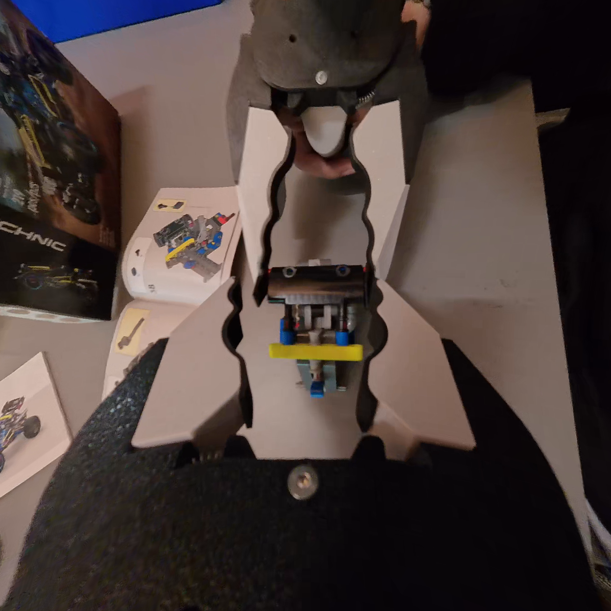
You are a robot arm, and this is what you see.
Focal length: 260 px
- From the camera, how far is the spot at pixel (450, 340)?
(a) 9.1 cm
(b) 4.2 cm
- (a)
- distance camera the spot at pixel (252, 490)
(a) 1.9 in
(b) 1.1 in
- (a)
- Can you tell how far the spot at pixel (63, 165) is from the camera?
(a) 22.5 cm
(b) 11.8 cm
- (a)
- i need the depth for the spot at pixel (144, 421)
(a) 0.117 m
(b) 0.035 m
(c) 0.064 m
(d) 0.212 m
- (c)
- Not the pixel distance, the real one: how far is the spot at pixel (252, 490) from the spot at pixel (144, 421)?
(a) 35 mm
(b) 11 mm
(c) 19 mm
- (a)
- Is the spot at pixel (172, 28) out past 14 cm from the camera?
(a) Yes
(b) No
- (a)
